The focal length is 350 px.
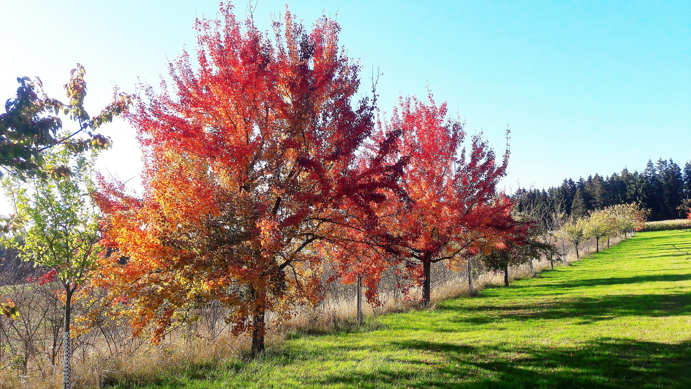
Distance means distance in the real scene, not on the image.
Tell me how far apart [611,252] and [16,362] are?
170ft

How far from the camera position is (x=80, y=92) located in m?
6.04

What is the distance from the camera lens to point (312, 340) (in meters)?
10.0

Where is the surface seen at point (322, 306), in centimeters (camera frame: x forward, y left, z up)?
(1302, 85, -417)

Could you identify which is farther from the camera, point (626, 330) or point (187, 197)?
point (626, 330)

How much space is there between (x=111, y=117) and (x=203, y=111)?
1.65 metres

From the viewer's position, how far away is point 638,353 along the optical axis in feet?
24.7

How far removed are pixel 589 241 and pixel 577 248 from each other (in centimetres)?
1505

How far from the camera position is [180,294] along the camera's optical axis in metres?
6.62

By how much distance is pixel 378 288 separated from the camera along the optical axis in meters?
16.4

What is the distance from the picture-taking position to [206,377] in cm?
698

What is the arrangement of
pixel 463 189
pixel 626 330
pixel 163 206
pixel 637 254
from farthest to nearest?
pixel 637 254 > pixel 463 189 > pixel 626 330 > pixel 163 206

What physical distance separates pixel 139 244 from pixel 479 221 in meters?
10.8

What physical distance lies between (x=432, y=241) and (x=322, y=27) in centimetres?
803

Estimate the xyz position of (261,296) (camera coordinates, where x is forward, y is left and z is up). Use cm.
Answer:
(685, 166, -200)

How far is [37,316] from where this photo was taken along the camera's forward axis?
915 centimetres

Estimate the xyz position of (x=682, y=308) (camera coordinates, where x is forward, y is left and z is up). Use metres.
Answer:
(11.84, -11.43, -3.85)

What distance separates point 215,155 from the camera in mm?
6863

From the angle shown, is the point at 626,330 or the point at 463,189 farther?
the point at 463,189

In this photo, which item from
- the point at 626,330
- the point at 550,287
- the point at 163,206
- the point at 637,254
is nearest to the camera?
the point at 163,206

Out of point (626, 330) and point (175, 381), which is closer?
point (175, 381)

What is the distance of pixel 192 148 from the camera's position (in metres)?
6.86

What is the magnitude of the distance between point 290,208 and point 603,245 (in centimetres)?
5779
